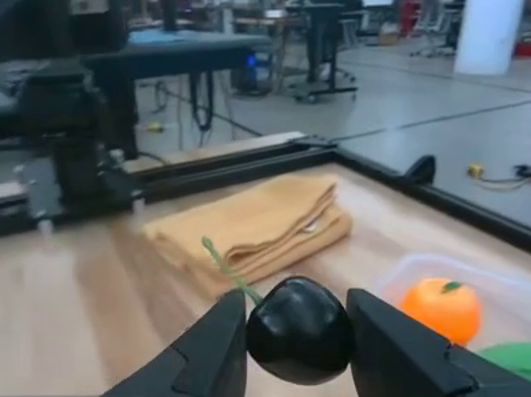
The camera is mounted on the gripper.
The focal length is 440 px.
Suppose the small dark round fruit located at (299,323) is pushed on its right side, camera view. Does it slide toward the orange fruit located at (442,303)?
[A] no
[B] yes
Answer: A
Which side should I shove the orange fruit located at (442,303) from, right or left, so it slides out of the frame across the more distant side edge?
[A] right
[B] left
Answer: A
